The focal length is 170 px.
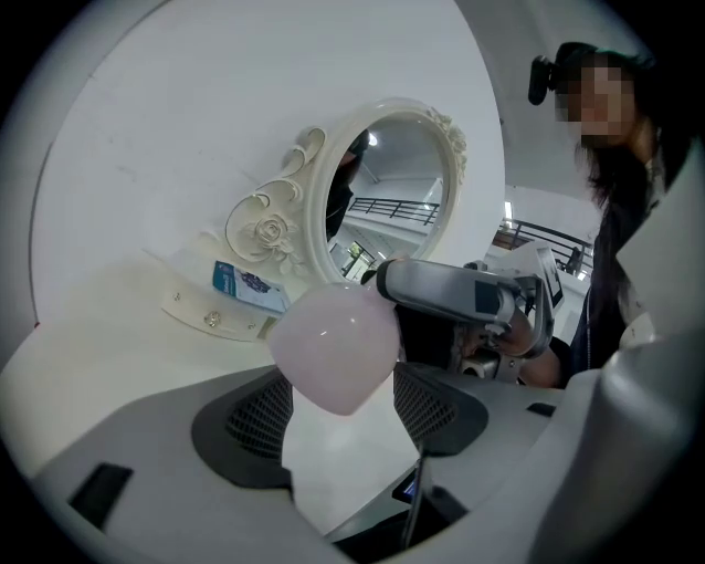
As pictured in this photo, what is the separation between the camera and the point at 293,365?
0.075 m

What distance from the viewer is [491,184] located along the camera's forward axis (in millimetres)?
689

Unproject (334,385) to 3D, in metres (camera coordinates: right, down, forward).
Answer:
(-0.009, 0.052, 0.075)

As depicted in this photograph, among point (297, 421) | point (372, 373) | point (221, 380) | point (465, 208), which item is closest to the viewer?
point (221, 380)

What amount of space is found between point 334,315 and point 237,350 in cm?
25.9

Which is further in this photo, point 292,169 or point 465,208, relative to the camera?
point 465,208

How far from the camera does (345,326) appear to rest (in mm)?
79

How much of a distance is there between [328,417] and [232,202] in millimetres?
426

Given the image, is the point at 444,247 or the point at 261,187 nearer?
the point at 261,187

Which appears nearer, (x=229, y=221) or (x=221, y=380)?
(x=221, y=380)

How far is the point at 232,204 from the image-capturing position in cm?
26.0

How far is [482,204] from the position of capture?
27.42 inches

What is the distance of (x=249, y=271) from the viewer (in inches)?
12.13

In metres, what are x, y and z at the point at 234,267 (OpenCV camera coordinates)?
(-0.226, -0.028, 0.279)

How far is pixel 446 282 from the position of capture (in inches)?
3.43

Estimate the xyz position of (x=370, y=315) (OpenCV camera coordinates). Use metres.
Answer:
(0.009, 0.018, 0.085)

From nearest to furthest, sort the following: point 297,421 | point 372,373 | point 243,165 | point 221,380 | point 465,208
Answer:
1. point 221,380
2. point 372,373
3. point 297,421
4. point 243,165
5. point 465,208

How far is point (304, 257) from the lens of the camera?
370mm

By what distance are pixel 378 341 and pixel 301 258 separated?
32.4 cm

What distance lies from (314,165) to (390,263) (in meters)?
0.313

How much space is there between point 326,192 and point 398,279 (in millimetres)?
312

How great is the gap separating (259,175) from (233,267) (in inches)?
7.26

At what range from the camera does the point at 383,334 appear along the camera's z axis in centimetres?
8.6
